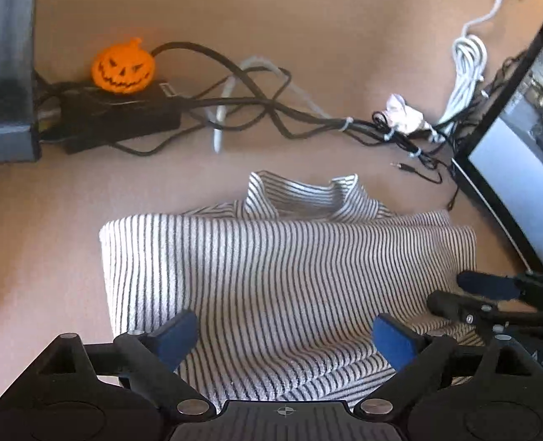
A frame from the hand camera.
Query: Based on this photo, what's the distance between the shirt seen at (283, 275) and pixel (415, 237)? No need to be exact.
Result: about 5 in
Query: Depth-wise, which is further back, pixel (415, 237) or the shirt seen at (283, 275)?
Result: pixel (415, 237)
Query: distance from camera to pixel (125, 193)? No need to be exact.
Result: about 9 in
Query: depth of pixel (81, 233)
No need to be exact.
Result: about 7 in
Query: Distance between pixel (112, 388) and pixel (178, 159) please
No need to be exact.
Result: about 9 in
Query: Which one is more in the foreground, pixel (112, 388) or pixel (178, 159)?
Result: pixel (112, 388)
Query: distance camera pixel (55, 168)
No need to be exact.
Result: about 8 in
